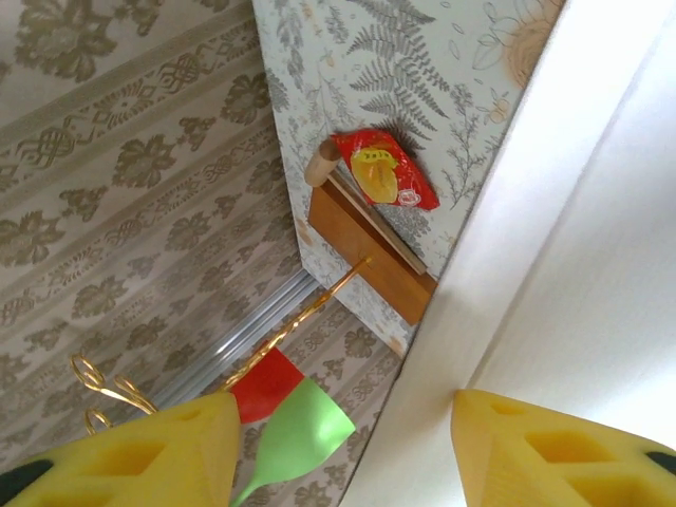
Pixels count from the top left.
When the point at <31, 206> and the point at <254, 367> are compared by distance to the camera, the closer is the point at <31, 206>.
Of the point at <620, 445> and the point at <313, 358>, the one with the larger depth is the point at <313, 358>.
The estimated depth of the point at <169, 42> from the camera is 37 centimetres.
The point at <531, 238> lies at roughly 8 centimetres from the camera.
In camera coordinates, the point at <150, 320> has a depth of 62 centimetres.
